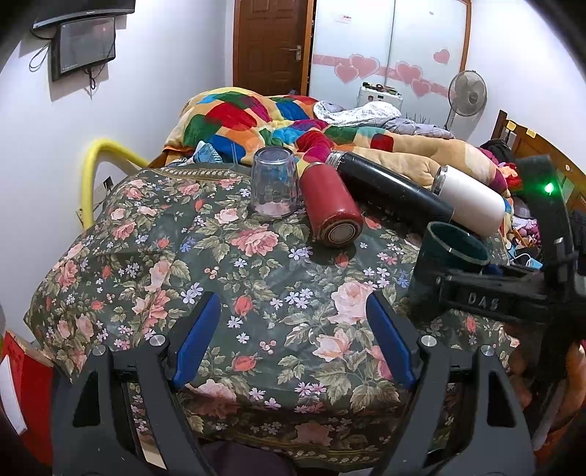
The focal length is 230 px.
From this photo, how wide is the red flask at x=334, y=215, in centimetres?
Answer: 5.6 centimeters.
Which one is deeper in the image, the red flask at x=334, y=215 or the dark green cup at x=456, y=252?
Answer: The red flask.
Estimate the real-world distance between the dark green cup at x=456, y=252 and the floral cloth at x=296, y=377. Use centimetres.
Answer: 17.0 centimeters.
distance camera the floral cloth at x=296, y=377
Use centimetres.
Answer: 16.8 centimeters.
